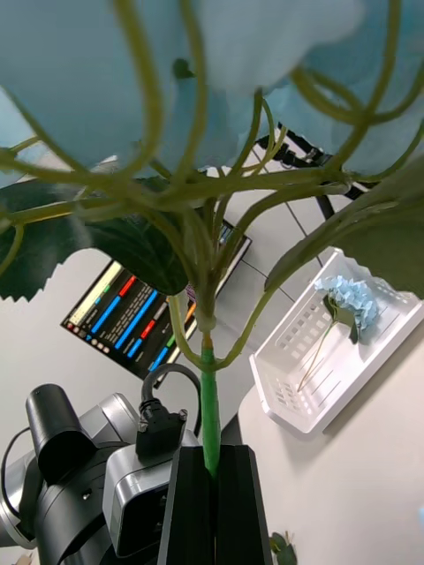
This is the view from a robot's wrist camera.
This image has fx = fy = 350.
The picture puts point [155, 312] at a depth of 2.08 m.
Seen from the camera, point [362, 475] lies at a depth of 0.55 m.
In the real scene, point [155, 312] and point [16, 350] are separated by 0.88 m, point to point.
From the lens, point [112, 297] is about 2.06 m away.
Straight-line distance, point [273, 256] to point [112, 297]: 1.12 m.
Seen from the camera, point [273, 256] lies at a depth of 2.43 m.
